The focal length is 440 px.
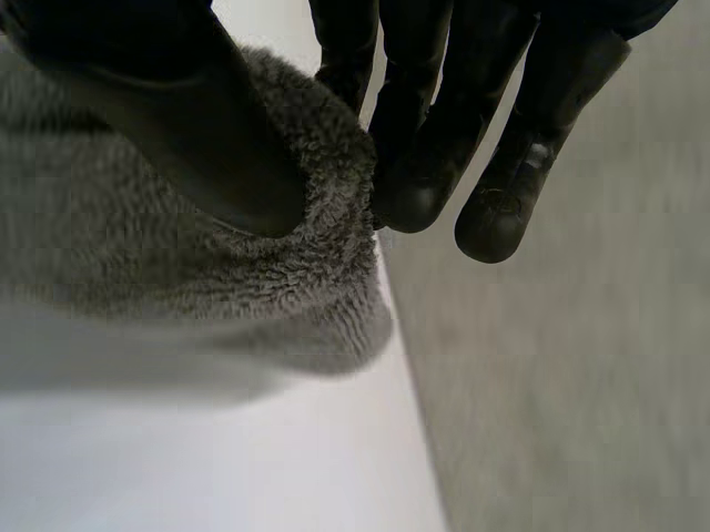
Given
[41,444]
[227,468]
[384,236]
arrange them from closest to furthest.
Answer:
[41,444]
[227,468]
[384,236]

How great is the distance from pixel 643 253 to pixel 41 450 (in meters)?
0.61

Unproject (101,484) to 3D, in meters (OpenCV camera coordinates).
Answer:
(-0.124, 0.110, 0.214)

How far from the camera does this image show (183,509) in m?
0.25

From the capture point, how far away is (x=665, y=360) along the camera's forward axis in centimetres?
51.9

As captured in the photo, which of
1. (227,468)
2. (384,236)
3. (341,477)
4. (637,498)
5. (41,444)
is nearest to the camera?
(41,444)

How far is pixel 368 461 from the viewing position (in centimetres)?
44.6

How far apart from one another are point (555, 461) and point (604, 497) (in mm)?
64

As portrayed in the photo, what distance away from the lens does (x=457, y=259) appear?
0.64 meters

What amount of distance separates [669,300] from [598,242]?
0.10 m

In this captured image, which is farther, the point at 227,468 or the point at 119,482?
the point at 227,468

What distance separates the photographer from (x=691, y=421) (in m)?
0.50

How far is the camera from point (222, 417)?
29.4cm

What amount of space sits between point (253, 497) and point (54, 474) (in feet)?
0.44

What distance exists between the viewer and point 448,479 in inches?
24.61

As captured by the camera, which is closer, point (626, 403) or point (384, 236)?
point (626, 403)

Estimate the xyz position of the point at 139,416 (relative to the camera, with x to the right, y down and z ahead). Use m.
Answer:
(-0.118, 0.086, 0.242)

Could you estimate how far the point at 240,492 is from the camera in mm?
287

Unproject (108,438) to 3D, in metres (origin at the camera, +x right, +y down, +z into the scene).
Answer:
(-0.126, 0.091, 0.224)

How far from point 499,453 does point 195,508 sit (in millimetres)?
467

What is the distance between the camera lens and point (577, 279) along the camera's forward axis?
56.9 centimetres

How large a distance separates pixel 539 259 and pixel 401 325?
21.9 centimetres

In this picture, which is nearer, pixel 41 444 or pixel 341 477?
pixel 41 444
